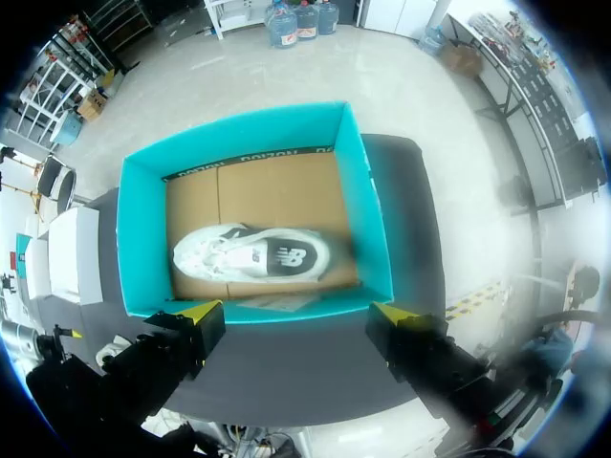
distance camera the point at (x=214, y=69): 0.446 m
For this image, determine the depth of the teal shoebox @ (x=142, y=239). 0.293 m
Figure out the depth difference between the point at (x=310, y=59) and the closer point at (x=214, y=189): 0.062 m
